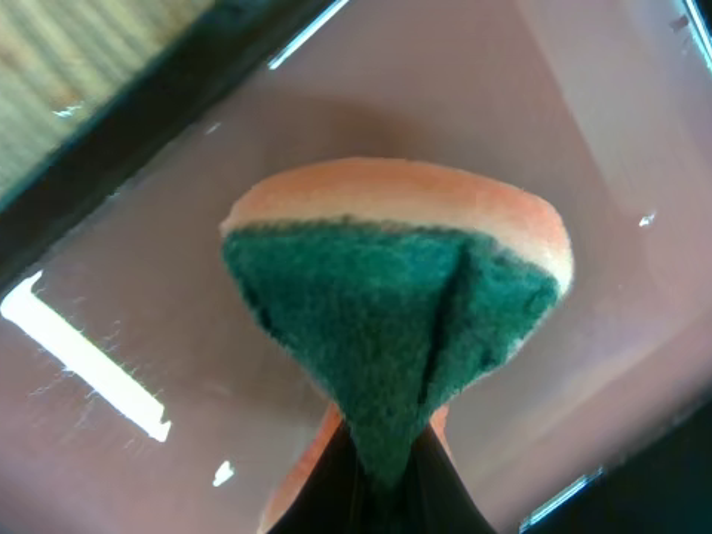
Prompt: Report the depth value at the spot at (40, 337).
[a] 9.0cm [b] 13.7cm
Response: [b]

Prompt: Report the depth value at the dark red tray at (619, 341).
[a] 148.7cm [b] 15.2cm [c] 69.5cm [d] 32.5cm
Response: [b]

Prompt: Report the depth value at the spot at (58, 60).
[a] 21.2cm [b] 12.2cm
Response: [b]

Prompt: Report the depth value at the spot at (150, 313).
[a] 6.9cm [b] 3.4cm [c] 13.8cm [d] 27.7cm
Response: [c]

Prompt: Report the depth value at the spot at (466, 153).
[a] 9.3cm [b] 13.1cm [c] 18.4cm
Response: [b]

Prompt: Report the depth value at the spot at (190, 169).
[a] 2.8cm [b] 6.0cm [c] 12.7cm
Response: [c]

